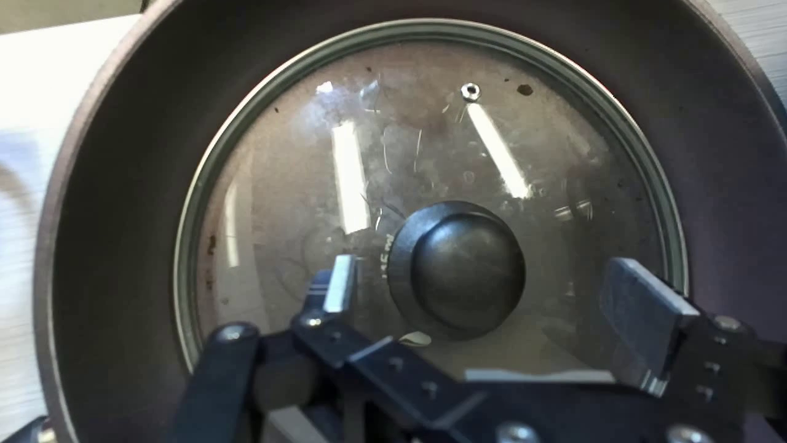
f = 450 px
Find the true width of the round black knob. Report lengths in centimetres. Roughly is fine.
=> 6
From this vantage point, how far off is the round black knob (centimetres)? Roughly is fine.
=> 18
